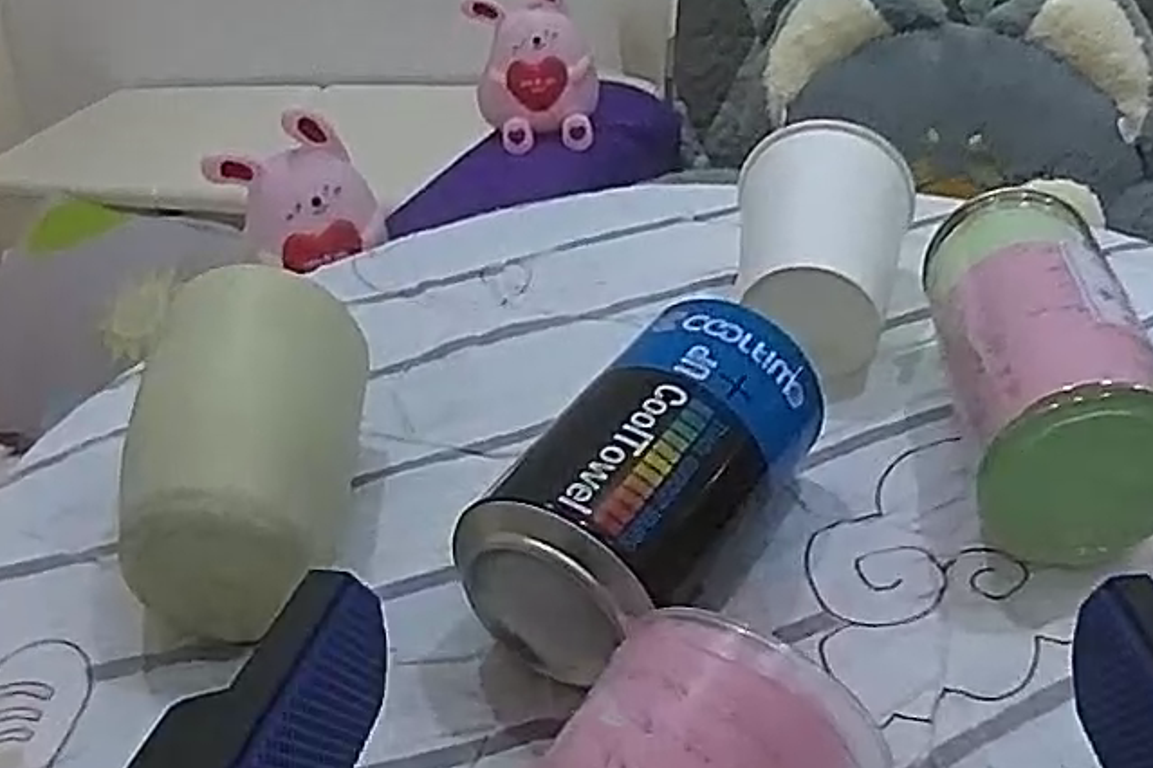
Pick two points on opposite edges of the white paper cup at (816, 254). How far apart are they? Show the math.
True size ≈ 6.2 cm
Opposite edges: (738, 236), (899, 275)
Size in pixels = sqrt((899 - 738)^2 + (275 - 236)^2) = 166 px
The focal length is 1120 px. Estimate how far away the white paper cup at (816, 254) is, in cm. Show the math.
Depth = focal length * true size / size in pixels = 1120 * 6.2 / 166 = 41.8 cm
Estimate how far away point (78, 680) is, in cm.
27.8
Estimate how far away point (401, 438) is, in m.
0.39
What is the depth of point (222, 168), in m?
0.69
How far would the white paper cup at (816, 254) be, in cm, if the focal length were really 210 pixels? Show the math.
Depth = focal length * true size / size in pixels = 210 * 6.2 / 166 = 7.8 cm
